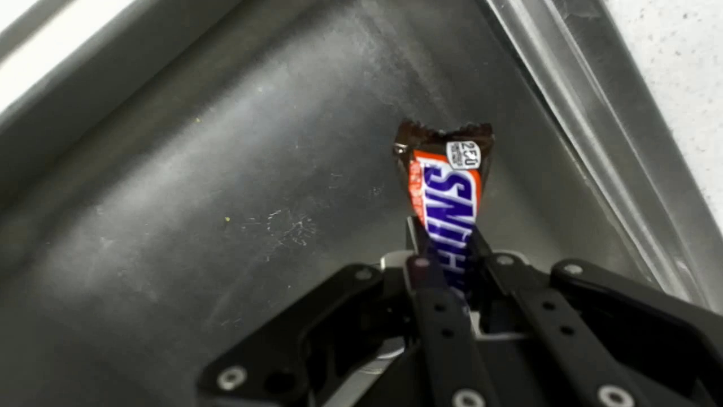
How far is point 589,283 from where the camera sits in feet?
0.371

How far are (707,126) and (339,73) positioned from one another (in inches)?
9.63

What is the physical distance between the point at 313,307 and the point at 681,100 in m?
0.254

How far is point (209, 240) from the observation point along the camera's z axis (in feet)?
1.125

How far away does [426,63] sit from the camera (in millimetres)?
320

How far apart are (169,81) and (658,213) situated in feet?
1.118

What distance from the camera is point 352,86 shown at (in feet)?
1.079

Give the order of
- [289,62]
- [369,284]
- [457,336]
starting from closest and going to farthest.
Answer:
1. [457,336]
2. [369,284]
3. [289,62]

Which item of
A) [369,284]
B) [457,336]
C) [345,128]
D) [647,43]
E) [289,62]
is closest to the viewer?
[457,336]

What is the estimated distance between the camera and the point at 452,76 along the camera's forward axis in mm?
319

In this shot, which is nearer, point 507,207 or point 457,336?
point 457,336

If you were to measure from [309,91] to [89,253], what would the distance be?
21.7 cm

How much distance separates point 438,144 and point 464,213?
2.6 centimetres

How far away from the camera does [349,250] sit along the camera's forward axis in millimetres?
367

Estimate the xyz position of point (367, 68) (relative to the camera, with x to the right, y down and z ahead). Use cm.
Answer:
(0.2, -10.3, 32.6)

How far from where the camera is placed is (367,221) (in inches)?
14.26

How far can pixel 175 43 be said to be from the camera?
262 millimetres

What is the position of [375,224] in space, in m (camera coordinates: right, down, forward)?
(0.009, 0.022, 0.364)

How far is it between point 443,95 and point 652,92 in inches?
5.60

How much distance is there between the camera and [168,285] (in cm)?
34.6

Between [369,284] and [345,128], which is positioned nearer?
[369,284]

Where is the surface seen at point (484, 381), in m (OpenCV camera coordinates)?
(0.021, 0.033, 0.073)
